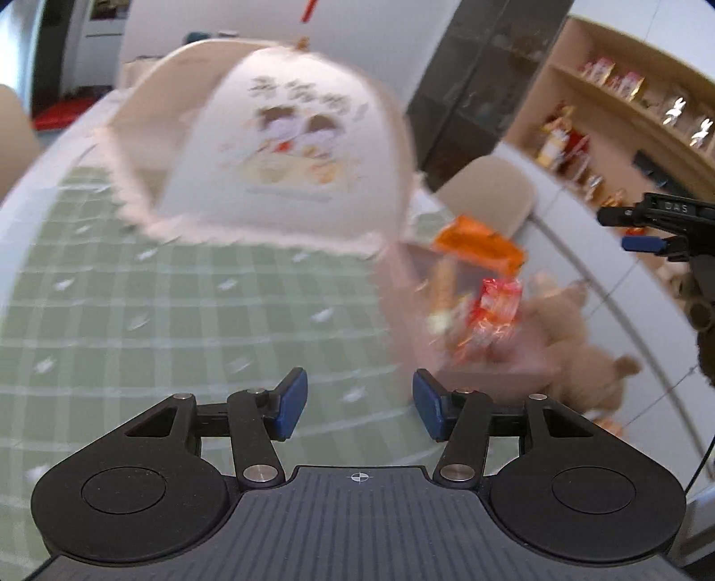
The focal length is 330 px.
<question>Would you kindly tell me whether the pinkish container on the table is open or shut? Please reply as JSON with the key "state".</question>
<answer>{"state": "open"}</answer>
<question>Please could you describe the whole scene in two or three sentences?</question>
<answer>A dining table with a green checked cover fills much of the view, with a white printed cloth cover standing at the far side and a pinkish box of packets and a plush bear at the right. Chairs stand around the table, and shelves holding bottles and small items line the wall on the right. A dark two-fingered gripper with blue tips is at the bottom of the picture.</answer>
<question>Pixel (x=530, y=148) or the green checked tablecloth at (x=178, y=313), which one's closer?</question>
<answer>The green checked tablecloth at (x=178, y=313)</answer>
<question>Depth to the plush bear at (x=576, y=331), please. Give it in mm.</question>
<answer>Roughly 413 millimetres</answer>
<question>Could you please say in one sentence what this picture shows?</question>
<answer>A black gripper is held over a table with a green checked cover, on which various household things have been set out.</answer>
<question>From where the camera is, is the orange pack at (x=478, y=248) the more distant one compared to the box at (x=402, y=285)? True or false?</question>
<answer>True</answer>
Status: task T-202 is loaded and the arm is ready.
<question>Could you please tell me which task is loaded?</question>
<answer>The loaded task is T-202.</answer>
